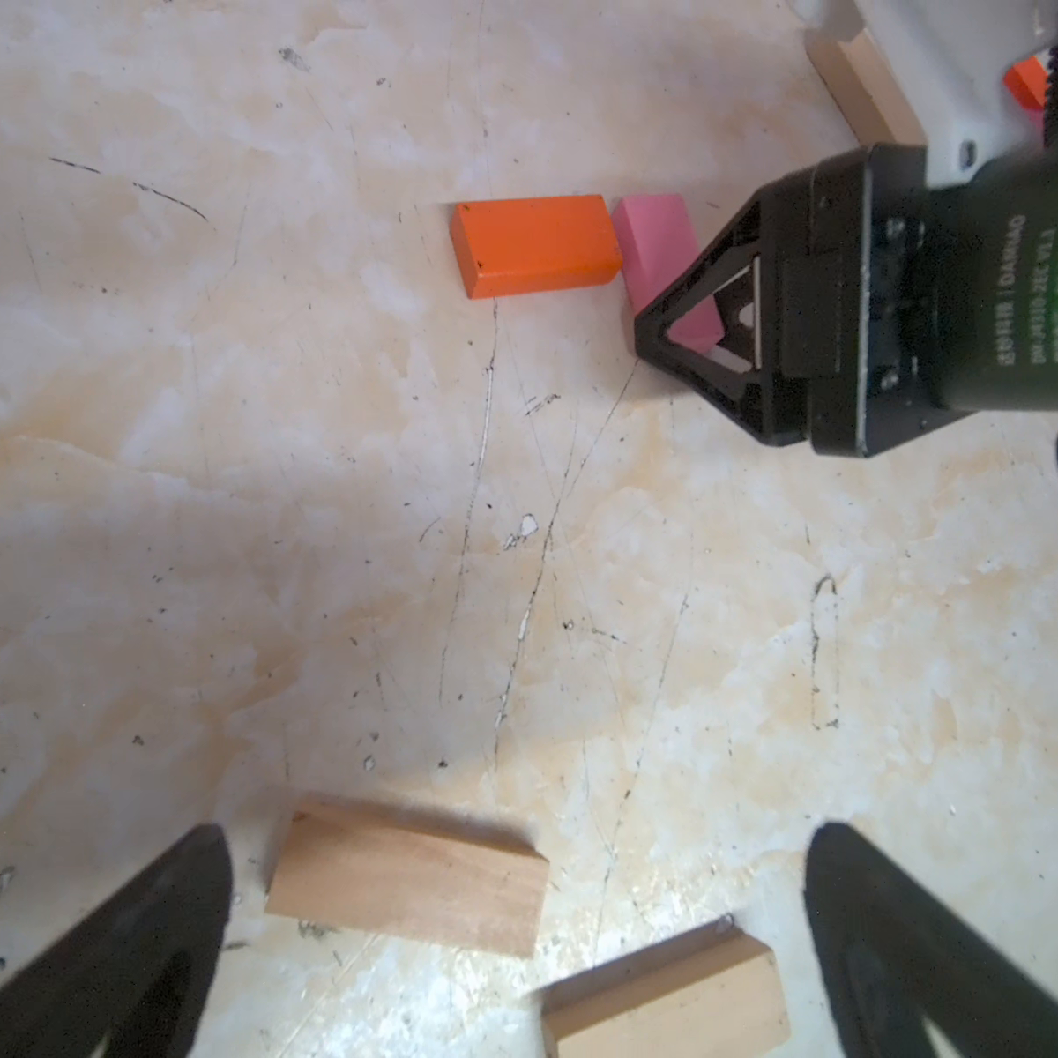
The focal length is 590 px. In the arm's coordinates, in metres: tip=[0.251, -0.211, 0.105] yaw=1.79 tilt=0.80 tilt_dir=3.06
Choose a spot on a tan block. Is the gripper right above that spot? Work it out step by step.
Tan block: at (407, 875)
Spot straight below the gripper: (426, 789)
Offset right in the image ≈ -0.006 m
Offset up in the image ≈ -0.019 m
Image right, in the arm's axes = (cos(yaw), sin(yaw)) = (cos(1.79), sin(1.79)) = (-0.217, 0.976)
Image up, in the arm's axes = (-sin(yaw), cos(yaw)) = (-0.976, -0.217)
Move = offset right · image right + offset up · image up = -0.006 · (-0.217, 0.976) + (-0.019) · (-0.976, -0.217) = (0.020, -0.002) m
New position = tip + move = (0.251, -0.211) + (0.020, -0.002) = (0.271, -0.213) m
Distance to move = √(0.020² + (-0.002)²) = 0.02010 m
Lined up (within 0.02 m)? 0.02010 ≥ 0.02, so no
